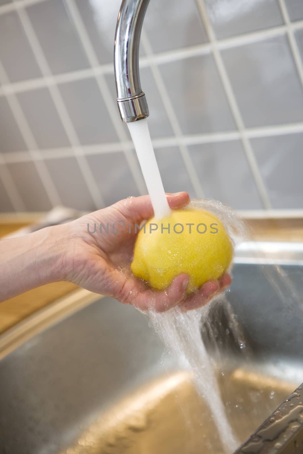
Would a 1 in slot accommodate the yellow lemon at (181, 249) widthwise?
No.
